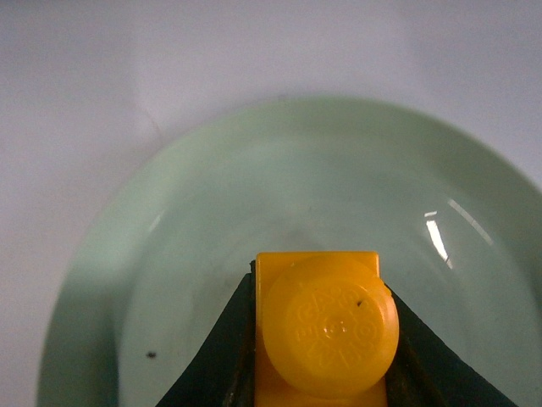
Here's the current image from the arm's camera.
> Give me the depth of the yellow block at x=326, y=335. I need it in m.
0.066
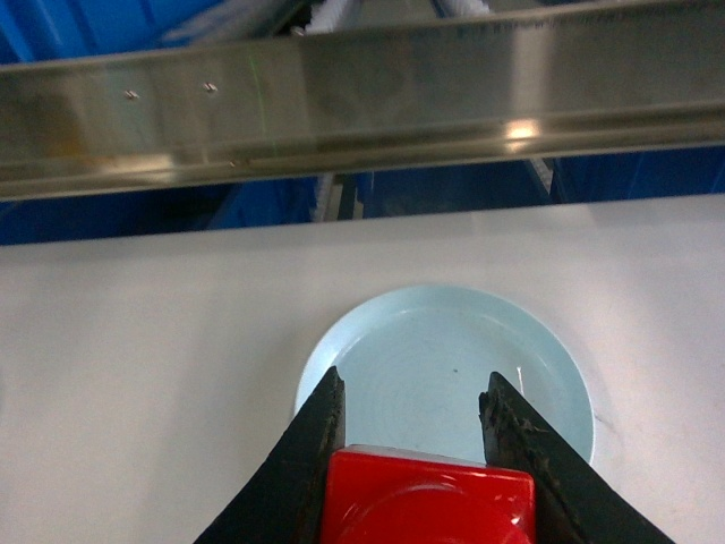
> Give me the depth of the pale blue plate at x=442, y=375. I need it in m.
0.314
